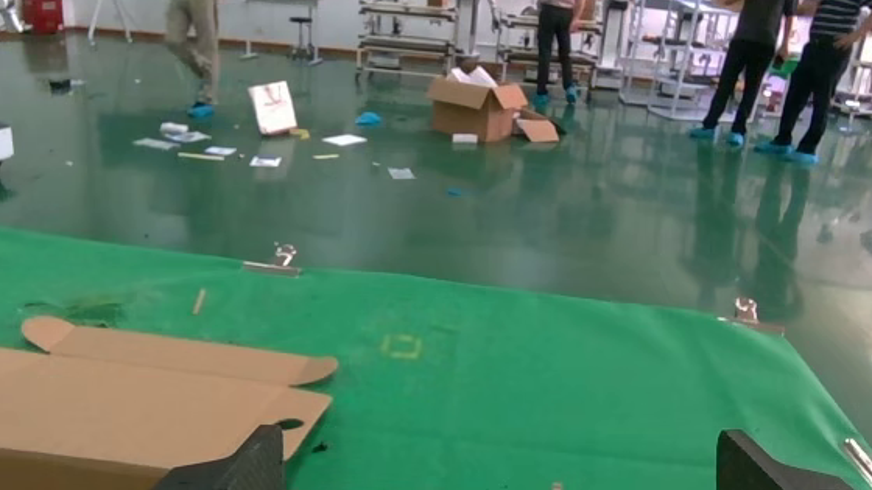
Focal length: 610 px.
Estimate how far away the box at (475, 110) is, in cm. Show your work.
Actual size ≈ 59.7 cm
Edge pixels: (434, 107), (514, 113)
Size in pixels = √((514 - 434)² + (113 - 107)²) = 80 px
Distance = focal length × actual size / size in pixels = 610 × 59.7 / 80 = 455.2 cm
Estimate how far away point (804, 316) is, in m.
2.179
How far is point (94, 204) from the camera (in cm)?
287.2
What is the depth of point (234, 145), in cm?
391.5
